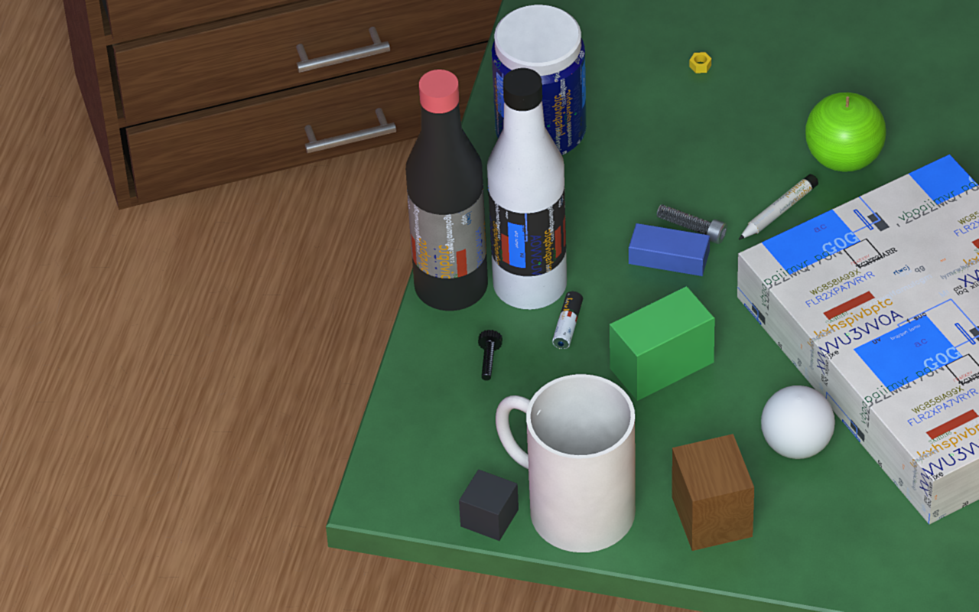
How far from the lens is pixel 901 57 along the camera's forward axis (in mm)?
3173

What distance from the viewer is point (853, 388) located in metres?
2.87

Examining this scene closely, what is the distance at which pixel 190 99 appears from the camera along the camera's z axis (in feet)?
13.22

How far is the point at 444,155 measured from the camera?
288.3cm

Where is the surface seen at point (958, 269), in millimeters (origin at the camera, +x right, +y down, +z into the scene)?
(370, -29, 2943)

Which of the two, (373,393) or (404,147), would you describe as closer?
(373,393)

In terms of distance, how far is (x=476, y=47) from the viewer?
411.3 centimetres

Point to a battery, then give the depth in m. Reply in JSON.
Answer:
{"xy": [567, 320], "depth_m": 2.975}

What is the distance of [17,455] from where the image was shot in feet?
12.85

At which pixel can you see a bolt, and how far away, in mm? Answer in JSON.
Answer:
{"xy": [489, 346], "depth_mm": 2962}

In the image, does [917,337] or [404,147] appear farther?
[404,147]

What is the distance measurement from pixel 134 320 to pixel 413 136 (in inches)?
15.63

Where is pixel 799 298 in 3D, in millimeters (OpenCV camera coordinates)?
(243, -6, 2929)

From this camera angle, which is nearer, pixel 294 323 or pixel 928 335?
pixel 928 335

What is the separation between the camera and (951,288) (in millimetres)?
2931

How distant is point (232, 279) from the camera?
4.07m

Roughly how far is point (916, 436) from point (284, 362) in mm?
1275

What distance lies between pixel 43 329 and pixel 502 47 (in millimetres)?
1134

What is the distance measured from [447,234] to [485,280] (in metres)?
0.09
